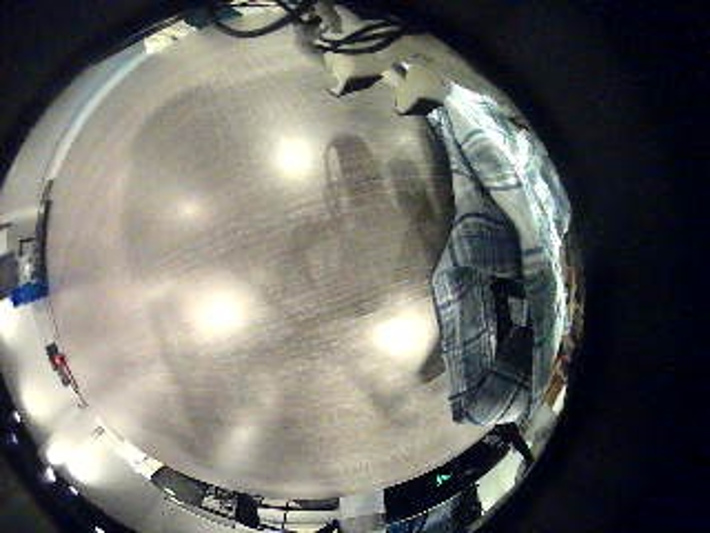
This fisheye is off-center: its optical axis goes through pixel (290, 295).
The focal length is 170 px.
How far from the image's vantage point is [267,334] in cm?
8.8

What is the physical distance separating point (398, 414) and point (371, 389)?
0.040m

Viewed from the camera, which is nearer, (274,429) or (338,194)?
(338,194)

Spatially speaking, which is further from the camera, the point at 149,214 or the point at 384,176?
the point at 149,214

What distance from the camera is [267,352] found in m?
0.090

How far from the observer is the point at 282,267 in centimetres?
7.9

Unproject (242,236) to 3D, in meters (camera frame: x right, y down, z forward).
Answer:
(-0.023, -0.029, 0.078)

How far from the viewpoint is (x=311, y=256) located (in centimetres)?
7.6

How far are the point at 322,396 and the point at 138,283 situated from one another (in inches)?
5.94

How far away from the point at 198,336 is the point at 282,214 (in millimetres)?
87

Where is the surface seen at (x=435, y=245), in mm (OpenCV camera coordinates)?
(74, -25, 64)

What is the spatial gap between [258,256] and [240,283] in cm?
1.7

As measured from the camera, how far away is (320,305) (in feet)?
0.263

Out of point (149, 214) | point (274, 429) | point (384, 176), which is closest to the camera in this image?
point (384, 176)

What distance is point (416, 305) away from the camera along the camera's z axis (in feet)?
0.236

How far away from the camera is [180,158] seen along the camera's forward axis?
0.073 meters

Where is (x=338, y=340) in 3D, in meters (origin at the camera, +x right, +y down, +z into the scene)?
(0.026, 0.024, 0.082)

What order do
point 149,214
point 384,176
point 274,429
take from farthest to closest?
point 274,429 > point 149,214 > point 384,176

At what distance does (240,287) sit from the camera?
84mm

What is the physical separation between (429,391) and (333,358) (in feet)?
0.263

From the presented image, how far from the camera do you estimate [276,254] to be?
0.078 metres

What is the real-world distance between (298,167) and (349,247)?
45mm

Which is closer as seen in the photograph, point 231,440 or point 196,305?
point 196,305
